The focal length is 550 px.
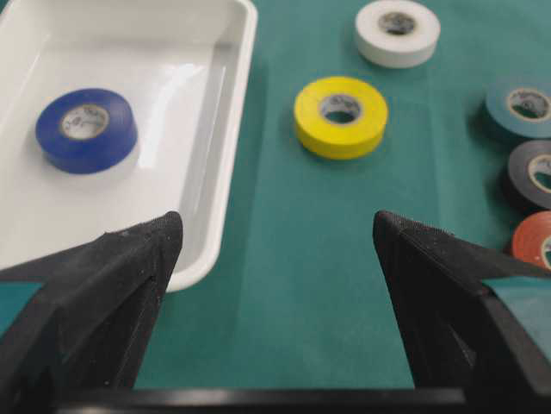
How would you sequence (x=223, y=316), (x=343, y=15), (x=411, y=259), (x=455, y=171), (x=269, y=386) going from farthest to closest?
(x=343, y=15) → (x=455, y=171) → (x=223, y=316) → (x=269, y=386) → (x=411, y=259)

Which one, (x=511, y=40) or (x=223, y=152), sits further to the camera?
(x=511, y=40)

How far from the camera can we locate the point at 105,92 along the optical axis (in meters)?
0.443

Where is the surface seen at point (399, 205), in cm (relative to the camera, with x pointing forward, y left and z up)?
(41.0, -9.9, -0.2)

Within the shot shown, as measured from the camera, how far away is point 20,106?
18.39 inches

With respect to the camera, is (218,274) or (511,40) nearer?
(218,274)

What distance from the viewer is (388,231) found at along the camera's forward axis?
0.467 feet

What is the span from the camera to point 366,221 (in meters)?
0.402

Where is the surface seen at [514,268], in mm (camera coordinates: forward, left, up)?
(107, -49, -13)

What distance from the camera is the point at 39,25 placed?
1.645 ft

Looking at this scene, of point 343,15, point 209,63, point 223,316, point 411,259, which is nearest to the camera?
point 411,259

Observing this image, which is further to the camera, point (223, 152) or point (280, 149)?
point (280, 149)

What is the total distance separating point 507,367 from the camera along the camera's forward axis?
0.087 metres

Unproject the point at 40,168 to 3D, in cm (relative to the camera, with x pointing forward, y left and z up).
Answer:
(42.8, 17.7, 2.7)

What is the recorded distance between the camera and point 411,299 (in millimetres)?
135

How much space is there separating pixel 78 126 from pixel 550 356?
0.414m

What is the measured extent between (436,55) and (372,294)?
25.6cm

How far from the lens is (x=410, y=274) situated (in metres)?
0.127

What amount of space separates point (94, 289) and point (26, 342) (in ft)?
0.064

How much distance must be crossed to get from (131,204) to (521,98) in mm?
330

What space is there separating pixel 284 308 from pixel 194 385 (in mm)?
76

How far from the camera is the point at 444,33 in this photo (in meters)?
0.525

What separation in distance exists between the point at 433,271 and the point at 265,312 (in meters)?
0.260
